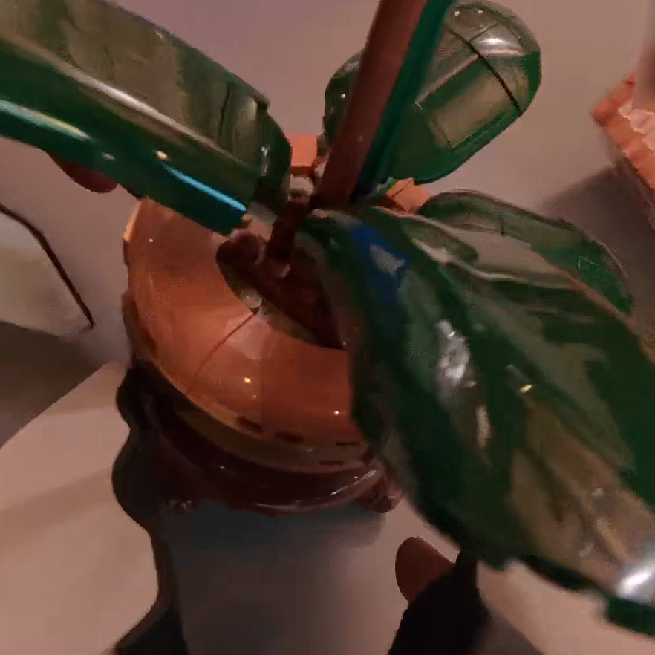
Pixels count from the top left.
The picture puts the leaf located at 572,428 at a depth of 0.048 m.
The z-distance from the camera to the surface at 45,301 is 0.129 m.
The distance from the pot located at 225,351 to the leaf located at 572,428 is 0.073 m.
In this image, the depth of the surface at 479,176 is roughly 0.283 m.
The pot located at 225,351 appears at a camera distance of 0.110 m.
